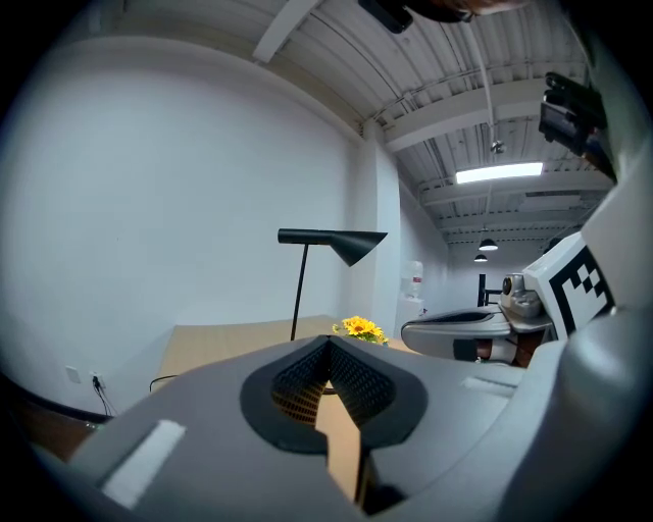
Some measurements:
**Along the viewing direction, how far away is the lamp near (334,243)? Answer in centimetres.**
41 centimetres

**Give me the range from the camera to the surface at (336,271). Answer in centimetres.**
126 centimetres

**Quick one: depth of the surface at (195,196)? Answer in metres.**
0.61 metres

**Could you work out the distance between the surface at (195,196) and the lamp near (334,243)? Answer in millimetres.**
769 millimetres

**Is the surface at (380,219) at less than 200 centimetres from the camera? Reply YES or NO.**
YES

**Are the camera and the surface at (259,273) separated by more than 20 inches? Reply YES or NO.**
YES

